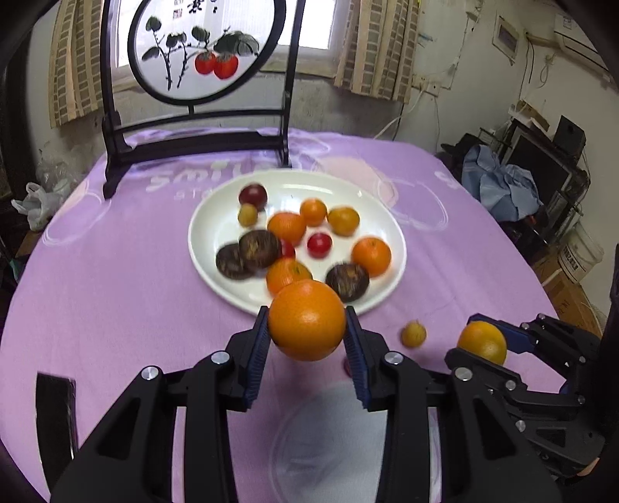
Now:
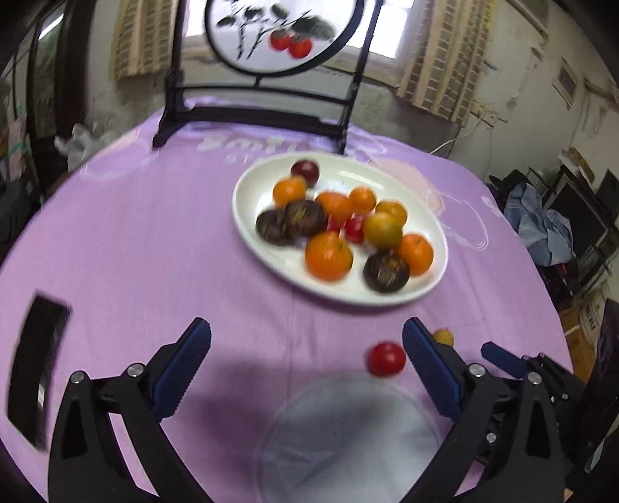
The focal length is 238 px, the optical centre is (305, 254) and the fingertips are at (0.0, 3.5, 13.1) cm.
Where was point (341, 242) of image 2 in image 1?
[297, 264]
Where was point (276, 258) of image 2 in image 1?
[240, 294]
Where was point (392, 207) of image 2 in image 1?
[343, 212]
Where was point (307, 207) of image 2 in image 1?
[259, 239]
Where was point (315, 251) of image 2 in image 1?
[275, 279]
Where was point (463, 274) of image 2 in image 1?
[426, 258]
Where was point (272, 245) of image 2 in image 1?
[234, 279]
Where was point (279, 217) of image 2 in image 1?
[235, 253]
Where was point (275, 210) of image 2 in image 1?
[231, 245]
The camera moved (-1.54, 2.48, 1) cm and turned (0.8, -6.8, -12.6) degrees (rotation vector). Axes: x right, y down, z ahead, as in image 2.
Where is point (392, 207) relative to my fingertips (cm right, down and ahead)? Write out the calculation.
Match in image 1: (343, 212)
Lens distortion: too large to triangulate
Depth by eye ≈ 27.1 cm
Right of the camera ≈ 10.5 cm
Down from the camera ≈ -5.8 cm
Offset = (right, down, depth) − fingertips = (10.5, -5.8, 27.1) − (0.0, 3.5, 13.1) = (10.5, -9.3, 14.0) cm
Between the fingers? no
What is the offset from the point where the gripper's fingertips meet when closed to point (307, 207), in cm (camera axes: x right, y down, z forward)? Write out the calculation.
Match in image 1: (259, 239)
Lens distortion: small
Corrected for the turn = (259, 239) rotated by (-0.8, 6.8, 12.6) degrees = (292, 236)
Parallax in y = 236 − 207 = 29 px
Pixels from centre = 236 − 254 = -18 px
Depth = (focal length × move down − pixels from centre × move ahead) ÷ parallax = (238 × 2.48 − (-18) × 1) ÷ 29 = (590.24 − (-18)) ÷ 29 = 608.24 ÷ 29 = 21.0 cm
Right of the camera ≈ 0.2 cm
Down from the camera ≈ -4.3 cm
Offset = (right, down, depth) − fingertips = (0.2, -4.3, 21.0) − (0.0, 3.5, 13.1) = (0.2, -7.8, 7.9) cm
Between the fingers? no
